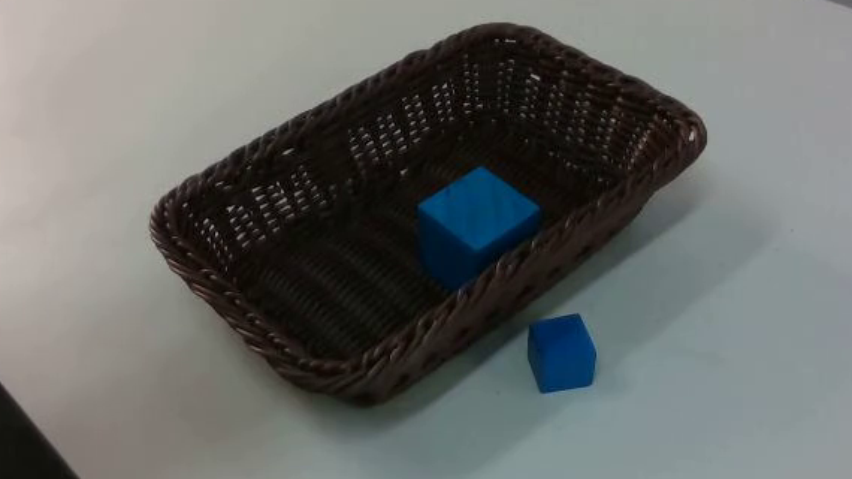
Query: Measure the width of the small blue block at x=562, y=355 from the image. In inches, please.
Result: 1.4in
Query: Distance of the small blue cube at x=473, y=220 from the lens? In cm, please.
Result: 50.1cm
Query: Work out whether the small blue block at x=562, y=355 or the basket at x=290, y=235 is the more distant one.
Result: the basket
